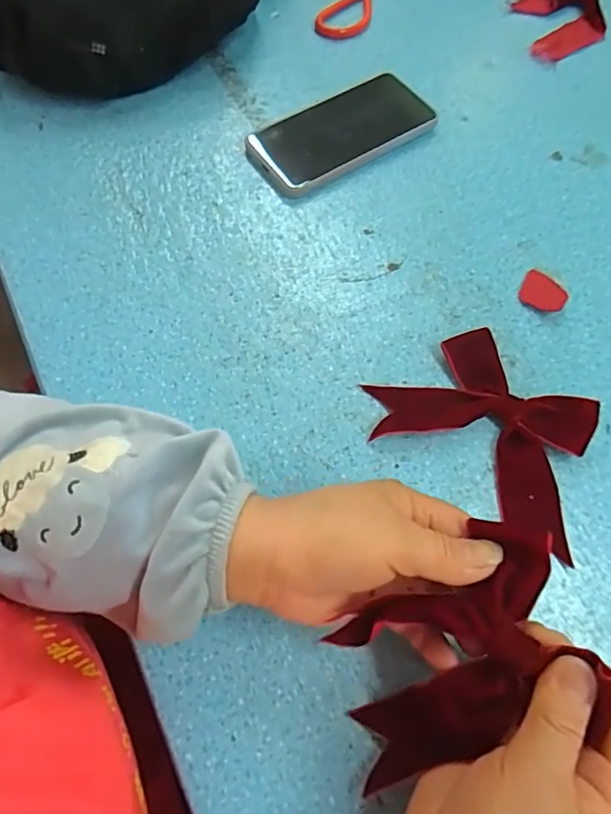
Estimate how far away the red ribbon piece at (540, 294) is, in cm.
41.1
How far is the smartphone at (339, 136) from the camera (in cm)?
47.4
